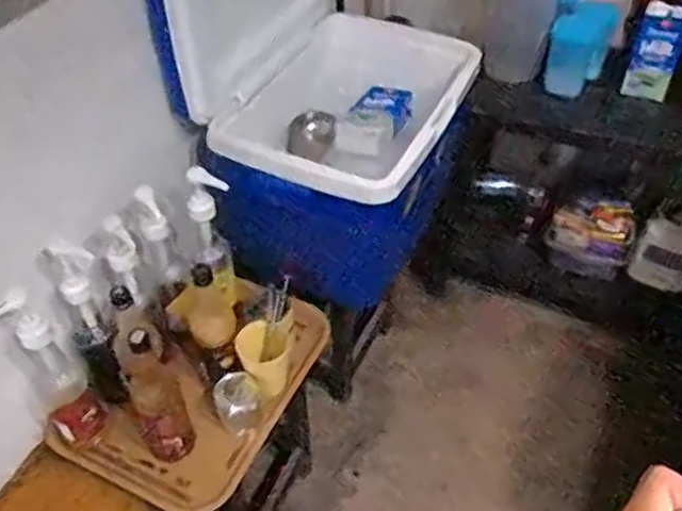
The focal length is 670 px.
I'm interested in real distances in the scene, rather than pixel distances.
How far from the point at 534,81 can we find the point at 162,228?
3.145 feet

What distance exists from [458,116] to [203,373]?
0.904 m

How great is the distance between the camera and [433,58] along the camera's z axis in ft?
4.826

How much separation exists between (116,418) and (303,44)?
78.2 cm

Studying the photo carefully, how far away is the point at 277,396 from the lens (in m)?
1.136

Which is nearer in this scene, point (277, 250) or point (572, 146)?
point (277, 250)

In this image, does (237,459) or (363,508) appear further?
(363,508)

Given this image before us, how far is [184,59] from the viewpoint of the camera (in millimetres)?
1067

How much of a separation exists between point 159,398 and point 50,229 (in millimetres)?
399

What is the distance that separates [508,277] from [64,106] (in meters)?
1.196

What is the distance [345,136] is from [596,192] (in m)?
0.747

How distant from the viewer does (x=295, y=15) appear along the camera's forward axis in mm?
1270

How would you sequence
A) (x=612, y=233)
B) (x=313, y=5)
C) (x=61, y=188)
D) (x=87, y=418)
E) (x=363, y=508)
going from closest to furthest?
(x=87, y=418), (x=61, y=188), (x=313, y=5), (x=363, y=508), (x=612, y=233)

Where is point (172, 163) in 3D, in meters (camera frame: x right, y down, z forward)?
(-0.317, -0.173, 1.236)

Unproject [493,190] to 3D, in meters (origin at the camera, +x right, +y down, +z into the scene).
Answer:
(0.390, -0.167, 1.715)

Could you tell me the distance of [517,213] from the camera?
1729 mm

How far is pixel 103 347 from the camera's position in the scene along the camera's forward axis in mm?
1007

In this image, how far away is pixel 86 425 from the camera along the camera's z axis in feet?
3.314

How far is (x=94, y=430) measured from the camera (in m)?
1.015

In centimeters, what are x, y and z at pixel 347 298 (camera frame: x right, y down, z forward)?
(1.4, 9.0, 139.2)

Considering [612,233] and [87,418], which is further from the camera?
[612,233]

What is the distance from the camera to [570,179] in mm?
1679

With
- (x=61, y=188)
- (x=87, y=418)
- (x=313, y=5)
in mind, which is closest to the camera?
(x=87, y=418)
